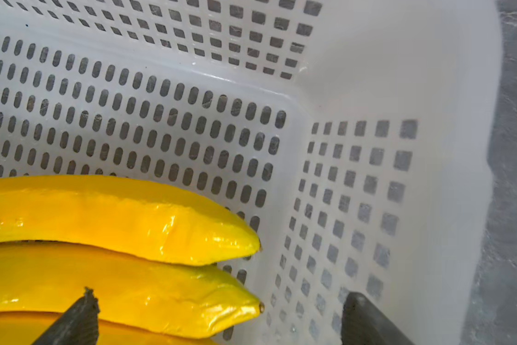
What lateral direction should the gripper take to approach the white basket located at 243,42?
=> Right
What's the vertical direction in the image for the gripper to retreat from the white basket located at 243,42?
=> Down
